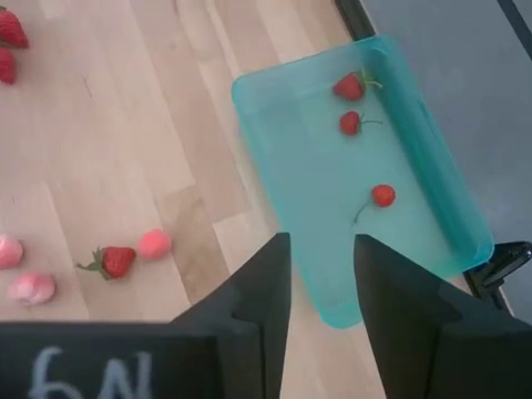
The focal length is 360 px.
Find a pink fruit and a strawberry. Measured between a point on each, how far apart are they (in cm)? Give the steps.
Pink fruit: pixel (0, 253), depth ≈ 32.1 cm
Strawberry: pixel (113, 258), depth ≈ 33.8 cm
Difference in the image plane ≈ 9.5 cm
Depth difference = 33.8 − 32.1 = 1.7 cm
Total distance = √(difference in the image plane² + depth difference²) = √(9.5² + 1.7²) = 9.7 cm
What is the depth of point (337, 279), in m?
0.384
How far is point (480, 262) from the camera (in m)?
0.351
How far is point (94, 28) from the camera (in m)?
0.409
